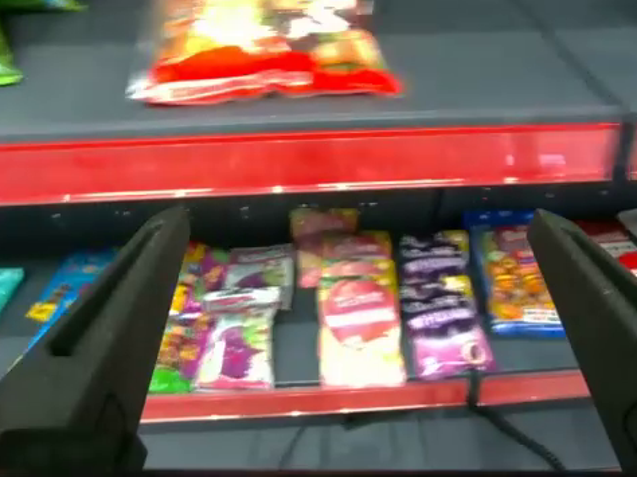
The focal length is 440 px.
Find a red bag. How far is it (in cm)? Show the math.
Pixel: (262, 54)
Opposite edges: (156, 49), (379, 49)
Size in the image = 379 - 156 = 223 px
Actual size ≈ 15.6 cm
Distance = focal length · actual size / size in the image = 440 · 15.6 / 223 = 30.8 cm
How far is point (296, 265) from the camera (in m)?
0.716
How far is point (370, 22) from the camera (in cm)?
39.7
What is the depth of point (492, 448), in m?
0.912
